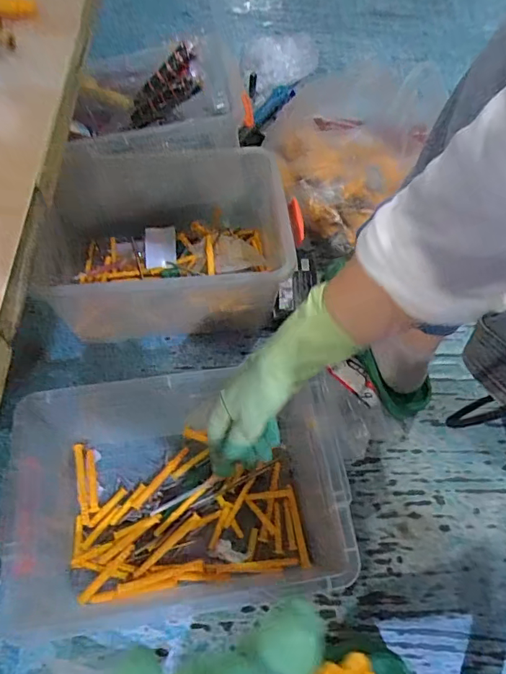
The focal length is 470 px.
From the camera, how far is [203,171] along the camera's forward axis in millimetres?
708

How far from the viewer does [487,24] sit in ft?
3.654

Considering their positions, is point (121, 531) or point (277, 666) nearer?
point (277, 666)

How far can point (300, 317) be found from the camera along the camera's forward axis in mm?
378

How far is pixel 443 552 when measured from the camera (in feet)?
1.897

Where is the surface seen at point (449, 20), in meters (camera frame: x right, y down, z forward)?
(0.476, -0.766, 1.129)

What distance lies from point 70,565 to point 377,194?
681mm

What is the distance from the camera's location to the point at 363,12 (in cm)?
116.0

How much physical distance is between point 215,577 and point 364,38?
3.828ft

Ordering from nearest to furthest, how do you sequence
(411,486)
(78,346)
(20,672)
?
(20,672) < (411,486) < (78,346)

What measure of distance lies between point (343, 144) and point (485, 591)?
2.263 ft

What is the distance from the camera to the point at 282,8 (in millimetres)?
1267

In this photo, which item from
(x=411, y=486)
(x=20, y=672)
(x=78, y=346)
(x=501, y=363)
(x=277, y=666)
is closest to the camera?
(x=277, y=666)

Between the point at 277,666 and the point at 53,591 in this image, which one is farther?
the point at 53,591

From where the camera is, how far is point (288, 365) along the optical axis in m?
0.390

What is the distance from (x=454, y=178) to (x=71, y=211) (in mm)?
632

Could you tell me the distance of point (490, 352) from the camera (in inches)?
14.45

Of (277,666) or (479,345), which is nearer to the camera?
(277,666)

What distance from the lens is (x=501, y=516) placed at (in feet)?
1.971

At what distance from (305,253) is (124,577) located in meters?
0.550

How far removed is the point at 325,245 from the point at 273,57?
47.8cm

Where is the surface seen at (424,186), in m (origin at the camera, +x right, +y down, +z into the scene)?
(0.111, -0.098, 0.303)

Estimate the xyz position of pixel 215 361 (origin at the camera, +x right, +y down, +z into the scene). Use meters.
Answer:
(-0.055, 0.036, 0.686)
